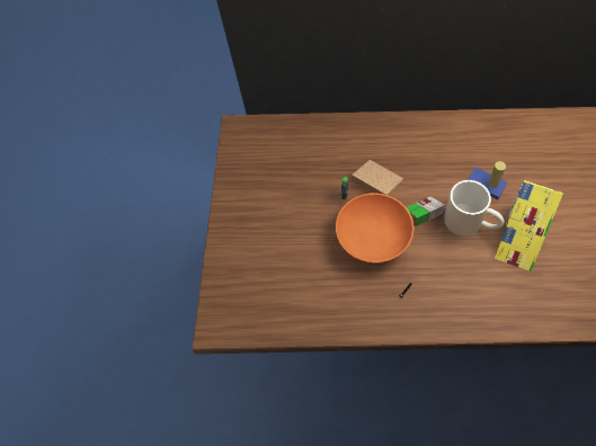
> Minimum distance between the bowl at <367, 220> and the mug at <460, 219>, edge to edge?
6.9 cm
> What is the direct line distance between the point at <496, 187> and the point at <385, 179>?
22.0 cm
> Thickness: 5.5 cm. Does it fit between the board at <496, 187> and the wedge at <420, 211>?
yes
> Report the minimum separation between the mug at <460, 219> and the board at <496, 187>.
3.9 cm
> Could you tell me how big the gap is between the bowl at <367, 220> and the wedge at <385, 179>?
1.6 cm
